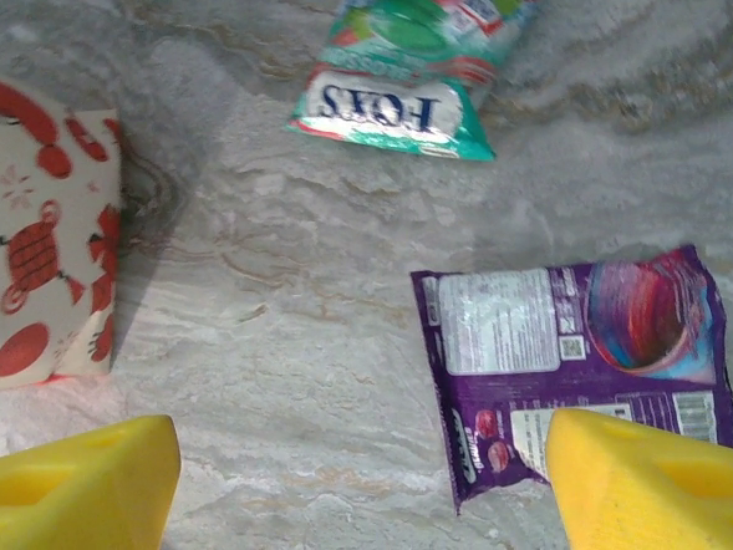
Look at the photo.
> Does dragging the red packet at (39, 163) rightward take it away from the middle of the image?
No.
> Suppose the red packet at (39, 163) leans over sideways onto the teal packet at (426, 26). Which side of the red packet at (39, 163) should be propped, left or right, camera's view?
Right.
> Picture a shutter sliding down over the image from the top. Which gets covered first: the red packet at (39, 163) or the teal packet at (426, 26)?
The teal packet.
